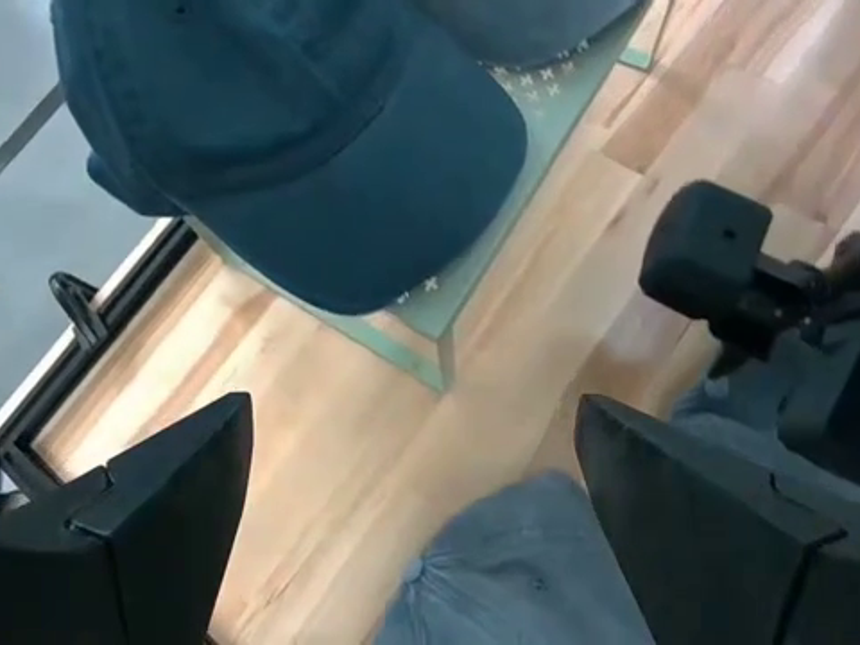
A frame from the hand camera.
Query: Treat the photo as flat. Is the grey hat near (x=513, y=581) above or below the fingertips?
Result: below
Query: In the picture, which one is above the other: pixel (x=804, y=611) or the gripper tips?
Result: the gripper tips
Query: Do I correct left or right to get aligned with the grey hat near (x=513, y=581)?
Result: right
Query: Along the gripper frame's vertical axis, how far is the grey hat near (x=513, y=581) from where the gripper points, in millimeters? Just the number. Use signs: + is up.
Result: -186
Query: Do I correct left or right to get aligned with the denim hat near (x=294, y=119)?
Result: left
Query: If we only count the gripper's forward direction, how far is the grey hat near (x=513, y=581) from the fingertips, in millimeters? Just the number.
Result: 156
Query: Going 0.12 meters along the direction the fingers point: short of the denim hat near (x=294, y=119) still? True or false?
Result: true
